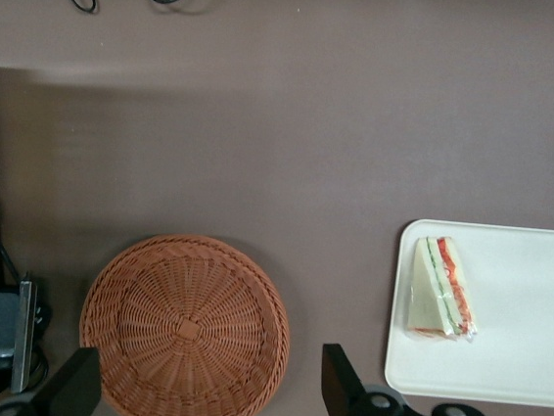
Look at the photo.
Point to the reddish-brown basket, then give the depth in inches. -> x=185, y=334, 22.0 inches
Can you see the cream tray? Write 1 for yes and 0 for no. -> 1
